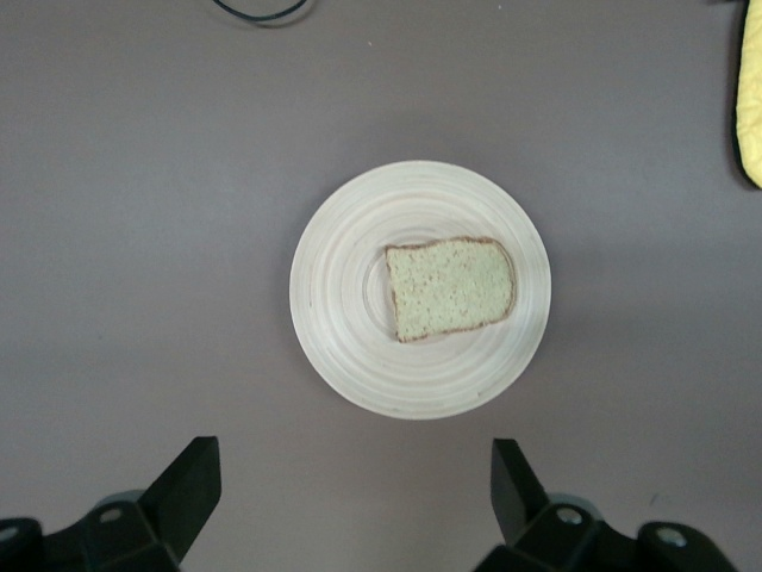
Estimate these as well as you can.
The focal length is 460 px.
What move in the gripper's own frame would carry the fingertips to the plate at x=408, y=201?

right 3.8 centimetres, up 13.3 centimetres, forward 38.7 centimetres

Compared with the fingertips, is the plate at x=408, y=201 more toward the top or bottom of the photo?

top

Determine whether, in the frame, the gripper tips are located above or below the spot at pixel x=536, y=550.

above

